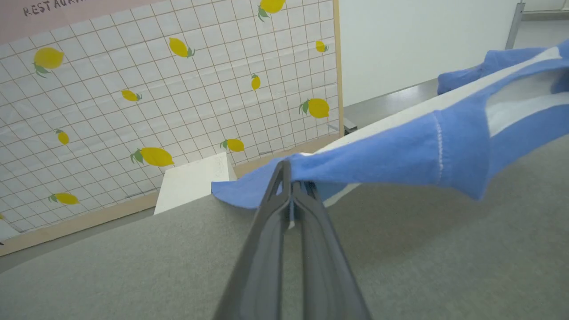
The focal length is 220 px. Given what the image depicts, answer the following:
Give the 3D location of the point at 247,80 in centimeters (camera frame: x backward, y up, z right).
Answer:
(-67.5, 22.4, -11.0)

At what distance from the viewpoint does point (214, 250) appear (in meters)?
0.217

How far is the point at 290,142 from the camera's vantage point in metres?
0.839

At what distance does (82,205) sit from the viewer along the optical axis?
28.80 inches

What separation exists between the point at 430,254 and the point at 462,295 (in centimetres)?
3.3

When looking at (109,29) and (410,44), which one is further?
(410,44)

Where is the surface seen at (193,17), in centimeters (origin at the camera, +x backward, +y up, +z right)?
(-55.4, 35.1, -23.0)

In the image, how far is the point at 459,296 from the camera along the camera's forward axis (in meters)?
0.143

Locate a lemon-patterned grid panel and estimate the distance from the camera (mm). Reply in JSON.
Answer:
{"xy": [133, 88], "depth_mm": 597}

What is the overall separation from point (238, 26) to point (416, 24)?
2.633 ft

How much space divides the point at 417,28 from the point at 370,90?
0.316 metres

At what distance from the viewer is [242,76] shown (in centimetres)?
66.5

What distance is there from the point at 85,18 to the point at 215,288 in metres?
0.669

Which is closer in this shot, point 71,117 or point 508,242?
point 508,242

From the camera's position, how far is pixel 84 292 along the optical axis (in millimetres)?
205

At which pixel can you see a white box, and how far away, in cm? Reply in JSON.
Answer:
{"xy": [190, 180], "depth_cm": 69.0}

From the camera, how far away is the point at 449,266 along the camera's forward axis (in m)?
0.160

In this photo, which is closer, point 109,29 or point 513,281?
point 513,281

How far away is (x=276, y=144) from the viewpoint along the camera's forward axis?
2.705 feet
